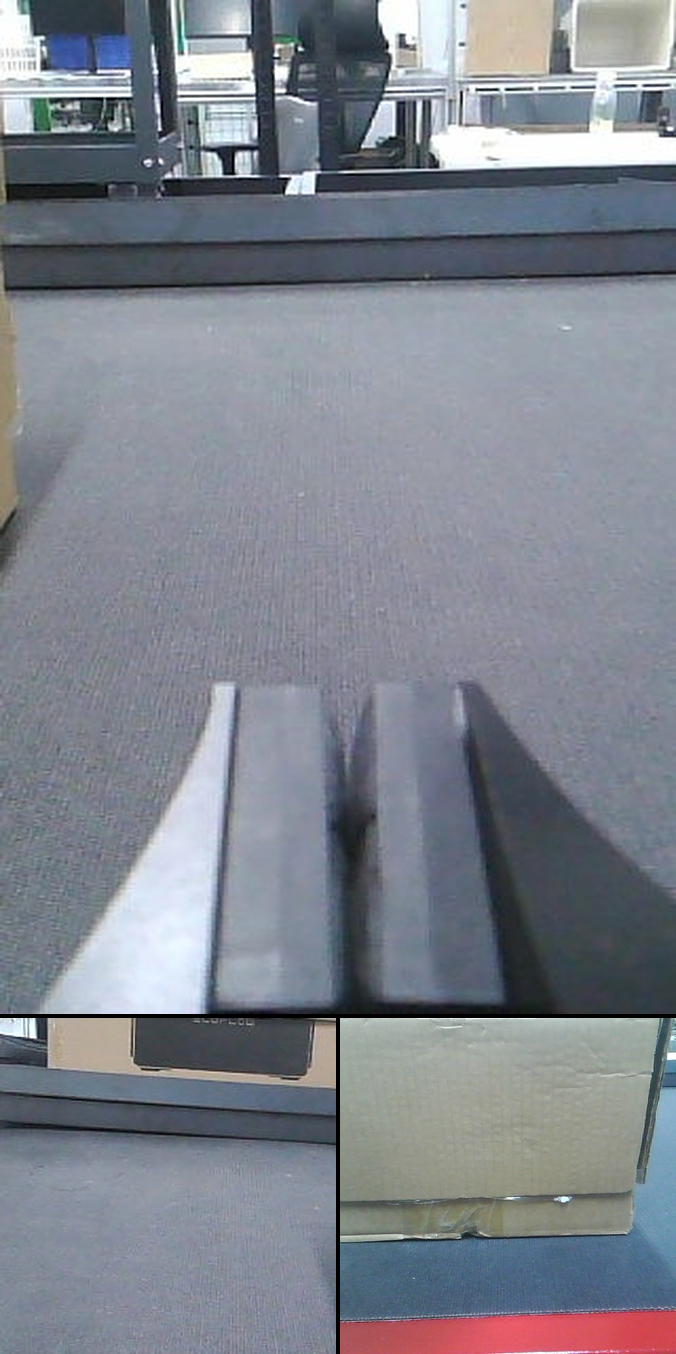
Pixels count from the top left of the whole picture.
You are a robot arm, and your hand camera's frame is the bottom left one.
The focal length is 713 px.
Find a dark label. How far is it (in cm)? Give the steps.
Pixel: (223, 1044)
Endpoints: (134, 1037), (310, 1049)
Size in pixels = √((310 - 134)² + (1049 - 1037)²) = 176 px
Physical size ≈ 27.5 cm
Depth = focal length · physical size / size in pixels = 713 · 27.5 / 176 = 111.4 cm
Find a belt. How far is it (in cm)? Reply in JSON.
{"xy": [75, 1270], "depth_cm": 57.6}
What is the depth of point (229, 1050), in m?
1.119
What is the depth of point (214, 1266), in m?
0.602
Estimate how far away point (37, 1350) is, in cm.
45.0
